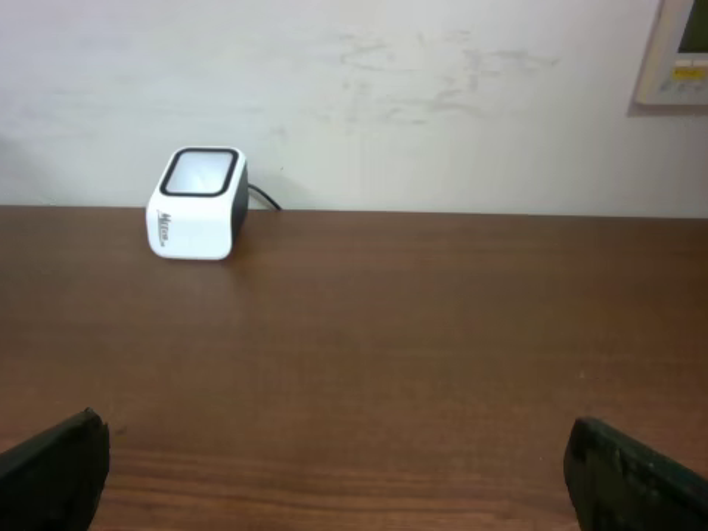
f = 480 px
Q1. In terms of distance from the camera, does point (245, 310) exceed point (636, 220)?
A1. nope

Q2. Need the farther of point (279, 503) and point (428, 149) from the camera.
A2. It would be point (428, 149).

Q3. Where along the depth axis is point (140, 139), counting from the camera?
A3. Estimated at 59.1 cm.

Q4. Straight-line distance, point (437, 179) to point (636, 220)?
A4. I'd say 26.2 cm.

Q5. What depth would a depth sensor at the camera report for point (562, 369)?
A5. 37.1 cm.

